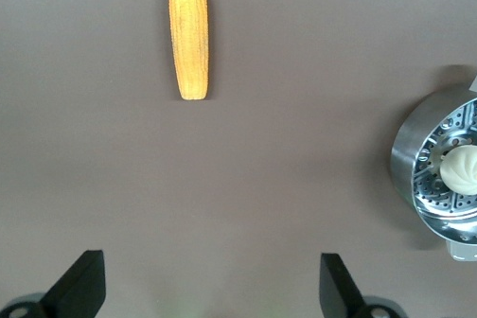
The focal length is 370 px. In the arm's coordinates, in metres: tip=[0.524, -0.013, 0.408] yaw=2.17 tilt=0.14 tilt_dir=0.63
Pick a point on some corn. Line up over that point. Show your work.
Corn: at (190, 42)
Going straight down, the gripper lands at: (228, 99)
Offset right in the image: about -0.050 m
Offset up in the image: about 0.087 m
Image right, in the arm's axes = (cos(yaw), sin(yaw)) = (cos(2.17), sin(2.17)) = (-0.564, 0.826)
Image up, in the arm's axes = (-sin(yaw), cos(yaw)) = (-0.826, -0.564)
Move = offset right * image right + offset up * image up = -0.050 * (-0.564, 0.826) + 0.087 * (-0.826, -0.564) = (-0.044, -0.090) m
Target = tip + move = (0.524, -0.013) + (-0.044, -0.090) = (0.480, -0.103) m
Length of the move = sqrt((-0.044)^2 + (-0.090)^2) = 0.100 m
Lined up before the move (within 0.02 m)? 0.100 >= 0.02, so no
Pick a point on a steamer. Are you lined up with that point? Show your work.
Steamer: at (419, 148)
Going straight down, the gripper lands at: (228, 99)
Offset right in the image: about 0.263 m
Offset up in the image: about -0.058 m
Image right, in the arm's axes = (cos(yaw), sin(yaw)) = (cos(2.17), sin(2.17)) = (-0.564, 0.826)
Image up, in the arm's axes = (-sin(yaw), cos(yaw)) = (-0.826, -0.564)
Move = offset right * image right + offset up * image up = 0.263 * (-0.564, 0.826) + (-0.058) * (-0.826, -0.564) = (-0.100, 0.250) m
Target = tip + move = (0.524, -0.013) + (-0.100, 0.250) = (0.424, 0.237) m
Length of the move = sqrt((-0.100)^2 + 0.250^2) = 0.269 m
Lined up (within 0.02 m)? 0.269 >= 0.02, so no
